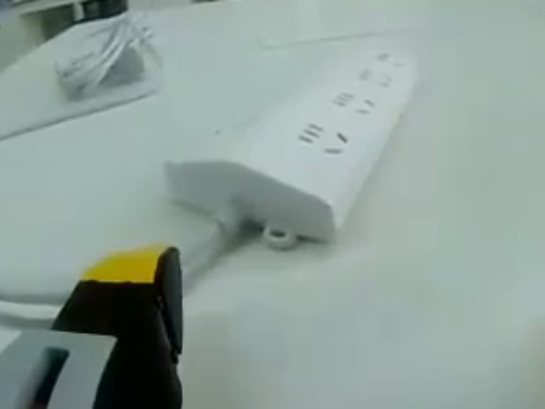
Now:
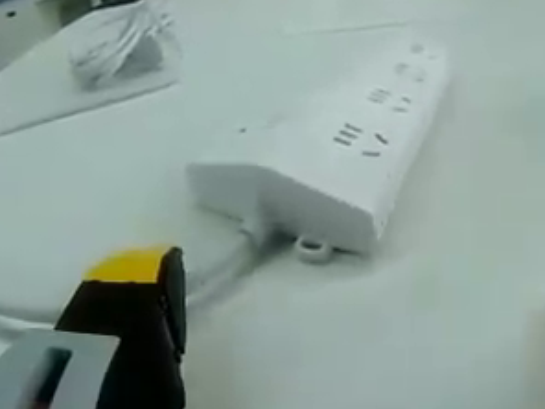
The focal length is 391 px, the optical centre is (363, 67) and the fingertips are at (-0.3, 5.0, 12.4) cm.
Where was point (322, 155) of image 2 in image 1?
[290, 153]
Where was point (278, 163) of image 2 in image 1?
[249, 160]
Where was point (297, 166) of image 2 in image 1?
[266, 163]
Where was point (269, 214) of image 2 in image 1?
[240, 206]
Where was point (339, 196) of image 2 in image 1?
[304, 189]
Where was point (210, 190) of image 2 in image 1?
[187, 186]
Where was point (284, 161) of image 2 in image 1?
[255, 158]
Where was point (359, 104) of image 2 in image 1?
[325, 107]
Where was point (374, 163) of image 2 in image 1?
[336, 159]
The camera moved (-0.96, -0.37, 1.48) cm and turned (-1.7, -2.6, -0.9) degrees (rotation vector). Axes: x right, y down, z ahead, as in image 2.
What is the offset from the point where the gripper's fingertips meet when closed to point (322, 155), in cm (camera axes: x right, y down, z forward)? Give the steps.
Match in image 1: (290, 153)
Lens distortion: small
Without the rotation = (290, 153) rotated by (1.7, 2.6, 0.9) degrees = (307, 139)
Disparity in y = 139 - 155 = -16 px
Pixels from centre = 139 - 67 = 72 px
Depth = (focal length * move down - pixels from centre * move ahead) / disparity = (391 * (-0.37) - 72 * 1.48) / (-16) = (-144.67 - 106.56) / (-16) = -251.23 / (-16) = 15.7 cm
Right of the camera = (x - centre x) * depth / focal length = (322 - 363) * 15.7 / 391 = -1.6 cm
Down from the camera = (y - centre y) * depth / focal length = (155 - 67) * 15.7 / 391 = 3.5 cm
Offset = (right, down, depth) - fingertips = (-1.6, 3.5, 15.7) - (-0.3, 5.0, 12.4) = (-1.3, -1.5, 3.3) cm
Would closing now pinch that exact spot? no
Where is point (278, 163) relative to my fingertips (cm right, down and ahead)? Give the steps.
Match in image 1: (249, 160)
Lens distortion: too large to triangulate
Depth by eye ~ 14.9 cm
Right of the camera ~ -3.3 cm
Down from the camera ~ 3.8 cm
Offset = (right, down, depth) - fingertips = (-3.3, 3.8, 14.9) - (-0.3, 5.0, 12.4) = (-3.0, -1.2, 2.5) cm
Would closing now pinch that exact spot? no
